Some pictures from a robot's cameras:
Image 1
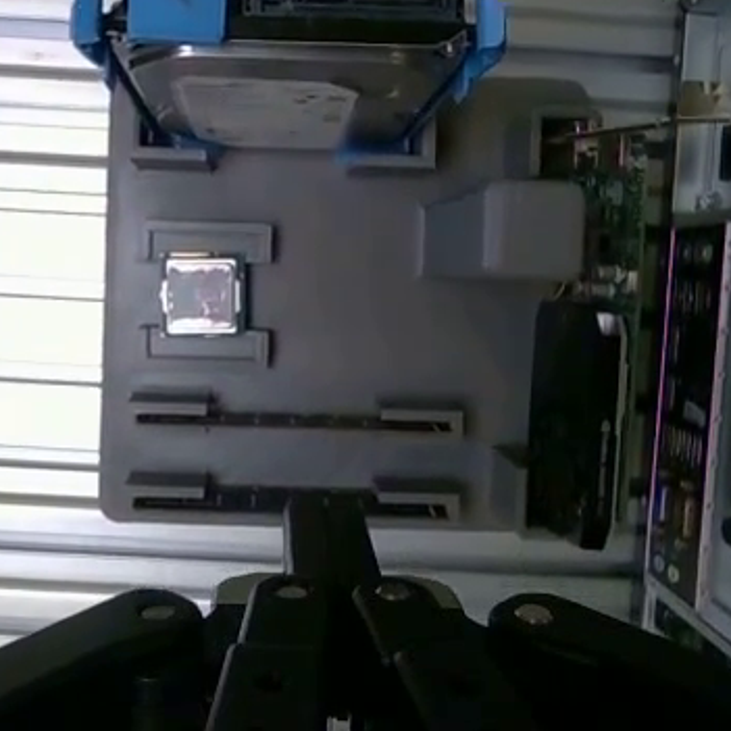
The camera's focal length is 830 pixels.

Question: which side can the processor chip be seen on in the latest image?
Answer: left

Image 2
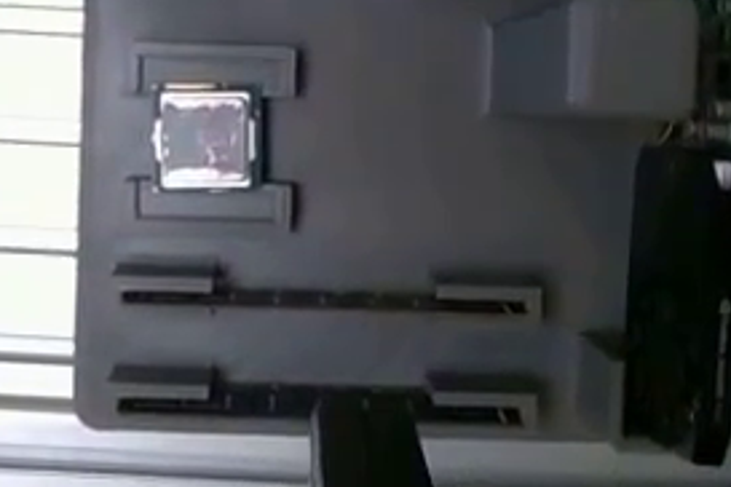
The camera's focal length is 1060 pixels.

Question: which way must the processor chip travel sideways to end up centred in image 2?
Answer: right

